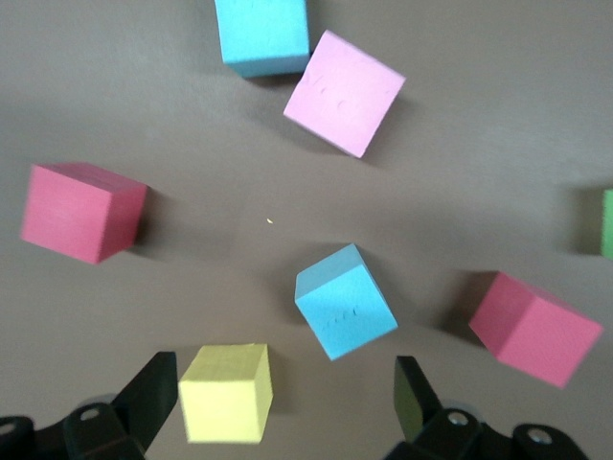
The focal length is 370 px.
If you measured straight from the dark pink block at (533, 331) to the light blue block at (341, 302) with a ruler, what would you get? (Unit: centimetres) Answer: 15.1 cm
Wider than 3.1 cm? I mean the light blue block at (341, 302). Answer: yep
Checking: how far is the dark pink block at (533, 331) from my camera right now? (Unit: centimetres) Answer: 28.7 cm
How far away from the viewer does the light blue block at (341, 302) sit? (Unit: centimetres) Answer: 28.4 cm
